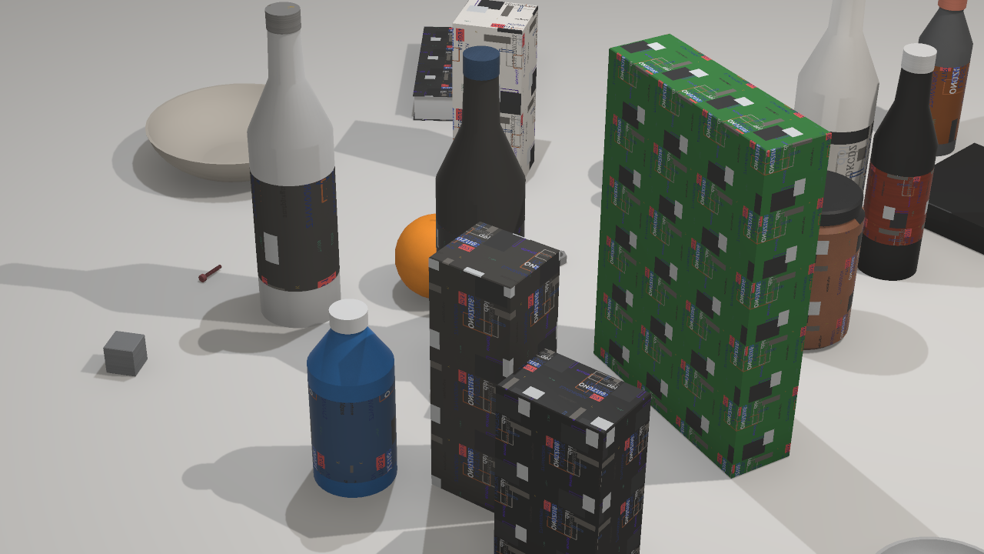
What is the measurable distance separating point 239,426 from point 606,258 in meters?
0.35

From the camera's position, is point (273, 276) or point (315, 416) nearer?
point (315, 416)

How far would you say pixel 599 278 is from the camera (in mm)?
1456

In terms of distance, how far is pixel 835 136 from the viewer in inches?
61.20

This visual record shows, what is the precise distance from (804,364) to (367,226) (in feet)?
1.55

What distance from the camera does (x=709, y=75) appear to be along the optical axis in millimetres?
1298

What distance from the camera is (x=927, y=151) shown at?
154.3cm

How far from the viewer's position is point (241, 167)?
1.71 metres

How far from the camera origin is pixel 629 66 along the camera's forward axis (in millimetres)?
1323

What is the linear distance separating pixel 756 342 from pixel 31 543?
22.93 inches

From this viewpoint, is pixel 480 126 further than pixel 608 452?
Yes

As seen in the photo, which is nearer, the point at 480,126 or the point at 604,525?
the point at 604,525

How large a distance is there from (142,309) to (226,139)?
1.116 feet

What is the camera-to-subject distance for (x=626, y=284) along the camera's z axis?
4.647 feet

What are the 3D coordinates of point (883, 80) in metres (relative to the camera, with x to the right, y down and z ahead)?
(0.473, -0.237, 1.999)

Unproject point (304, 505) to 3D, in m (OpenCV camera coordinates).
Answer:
(-0.150, 0.182, 1.320)

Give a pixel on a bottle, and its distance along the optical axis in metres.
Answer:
(293,185), 1.453 metres

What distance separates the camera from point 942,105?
70.87 inches
